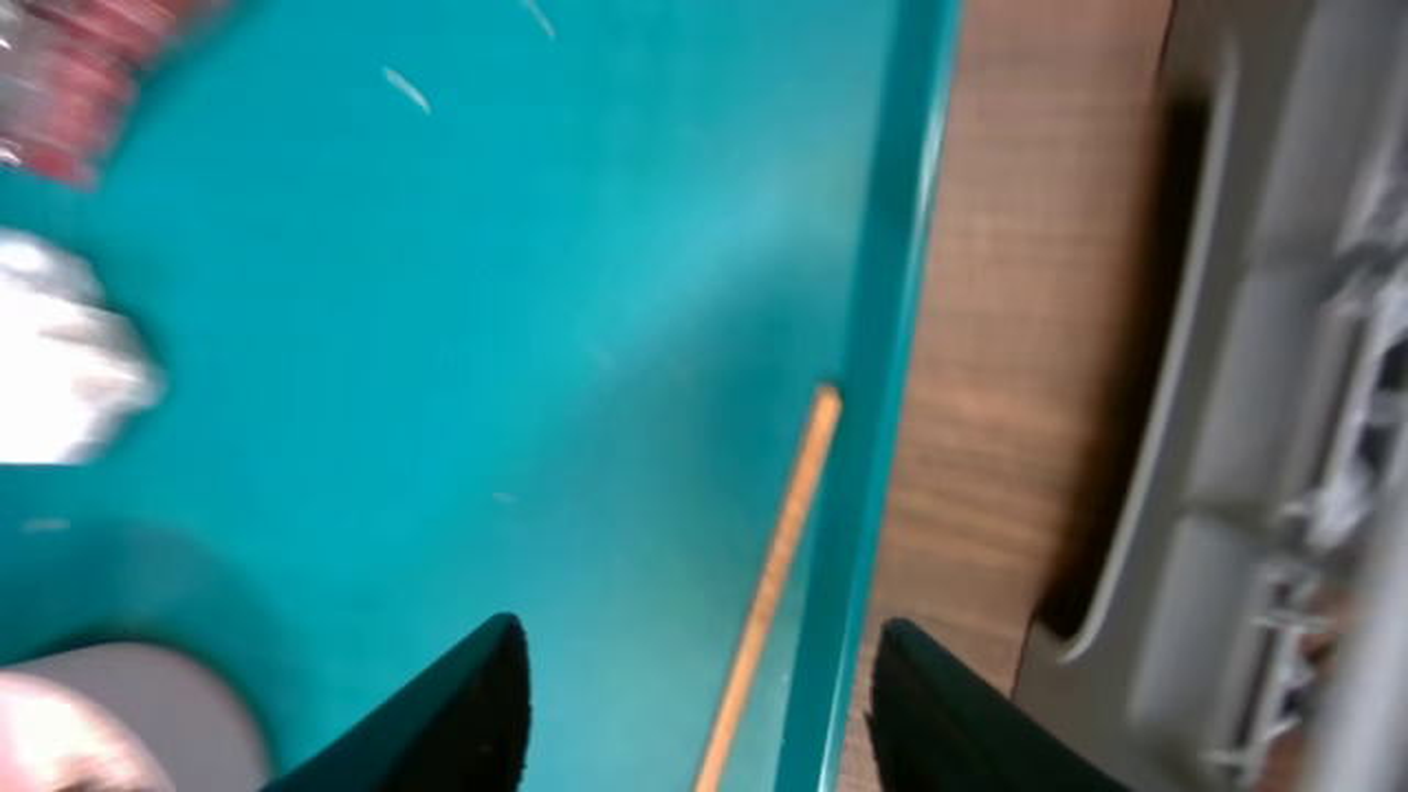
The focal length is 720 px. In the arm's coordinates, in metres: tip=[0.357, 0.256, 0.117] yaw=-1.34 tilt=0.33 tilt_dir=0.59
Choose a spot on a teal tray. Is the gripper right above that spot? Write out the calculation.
Teal tray: at (500, 304)
Spot straight below the gripper: (749, 460)
Error right in the image ≈ -0.079 m
Error up in the image ≈ 0.046 m
Image right, in the arm's axes = (cos(yaw), sin(yaw)) = (cos(-1.34), sin(-1.34)) = (0.229, -0.973)
Image up, in the arm's axes = (-sin(yaw), cos(yaw)) = (0.973, 0.229)
Move = error right × image right + error up × image up = -0.079 × (0.229, -0.973) + 0.046 × (0.973, 0.229) = (0.027, 0.087) m
New position = tip + move = (0.357, 0.256) + (0.027, 0.087) = (0.384, 0.343) m
Distance to move = √(0.027² + 0.087²) = 0.091 m
Lined up (within 0.02 m)? 0.091 ≥ 0.02, so no
